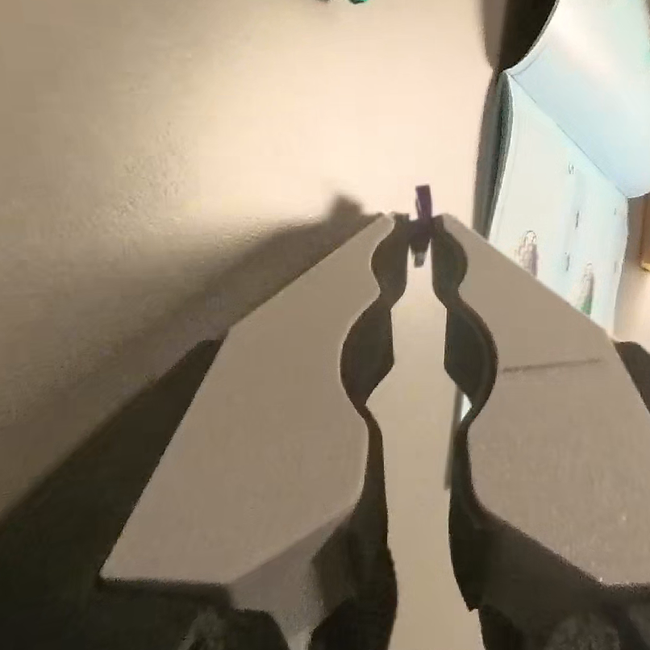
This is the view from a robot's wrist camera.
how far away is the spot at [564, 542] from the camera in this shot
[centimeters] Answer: Roughly 6.7 centimeters
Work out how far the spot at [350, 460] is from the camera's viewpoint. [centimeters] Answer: Roughly 7.9 centimeters
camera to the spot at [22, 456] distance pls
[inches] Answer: Roughly 3.7 inches
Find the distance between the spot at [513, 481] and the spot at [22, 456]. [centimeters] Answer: Roughly 6.3 centimeters
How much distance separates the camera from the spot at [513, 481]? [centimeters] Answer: Roughly 7.4 centimeters
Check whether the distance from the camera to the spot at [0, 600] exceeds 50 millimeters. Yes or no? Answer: Yes
